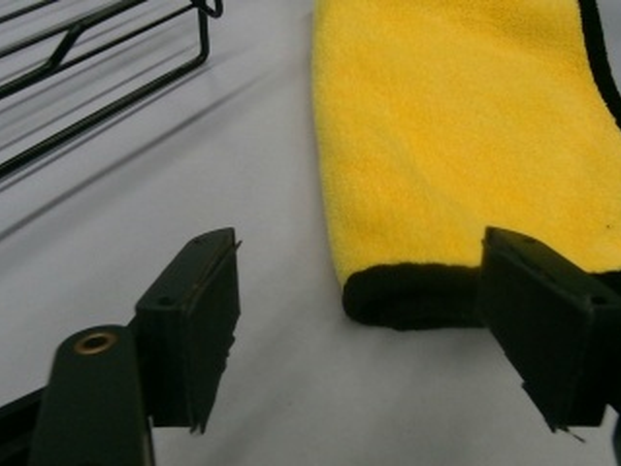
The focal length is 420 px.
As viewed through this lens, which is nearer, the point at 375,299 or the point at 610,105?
the point at 375,299

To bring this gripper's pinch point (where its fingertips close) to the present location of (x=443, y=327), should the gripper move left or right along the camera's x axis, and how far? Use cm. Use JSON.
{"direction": "right", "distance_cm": 4.0}

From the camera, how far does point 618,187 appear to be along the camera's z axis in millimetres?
173

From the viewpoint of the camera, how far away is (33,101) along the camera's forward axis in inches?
7.46

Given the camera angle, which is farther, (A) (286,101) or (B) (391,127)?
(A) (286,101)

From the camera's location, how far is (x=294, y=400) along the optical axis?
141 mm

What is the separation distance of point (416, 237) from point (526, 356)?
0.067m

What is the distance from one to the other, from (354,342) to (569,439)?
3.21 inches

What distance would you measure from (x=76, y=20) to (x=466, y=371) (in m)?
0.247

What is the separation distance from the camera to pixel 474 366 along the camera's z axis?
0.153m

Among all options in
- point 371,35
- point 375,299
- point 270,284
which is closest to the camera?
point 375,299

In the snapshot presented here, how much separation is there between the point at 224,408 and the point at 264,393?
0.046 ft

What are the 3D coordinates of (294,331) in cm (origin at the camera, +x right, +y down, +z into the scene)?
(-0.6, 3.5, 15.3)

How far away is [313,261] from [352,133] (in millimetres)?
55

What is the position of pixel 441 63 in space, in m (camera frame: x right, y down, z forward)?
(0.063, -0.082, 0.201)

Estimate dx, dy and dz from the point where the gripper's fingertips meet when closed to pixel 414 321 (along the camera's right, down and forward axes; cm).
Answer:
(2.7, 2.5, 4.1)

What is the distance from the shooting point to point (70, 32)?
0.205 m

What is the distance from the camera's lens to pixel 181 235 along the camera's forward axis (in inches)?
6.54

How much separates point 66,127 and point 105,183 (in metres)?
0.036

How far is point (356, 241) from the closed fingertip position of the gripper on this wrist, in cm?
3.5

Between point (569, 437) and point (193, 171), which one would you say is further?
point (193, 171)

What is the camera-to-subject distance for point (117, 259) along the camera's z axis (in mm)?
158

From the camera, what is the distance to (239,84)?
0.210m

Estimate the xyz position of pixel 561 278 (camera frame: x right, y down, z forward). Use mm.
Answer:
(46, 8, 76)

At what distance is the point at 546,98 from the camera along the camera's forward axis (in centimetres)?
20.0

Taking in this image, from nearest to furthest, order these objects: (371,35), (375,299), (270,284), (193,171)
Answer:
(375,299) < (270,284) < (193,171) < (371,35)

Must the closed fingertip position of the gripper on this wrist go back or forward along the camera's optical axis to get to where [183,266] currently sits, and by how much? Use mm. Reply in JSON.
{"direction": "back", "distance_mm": 32}
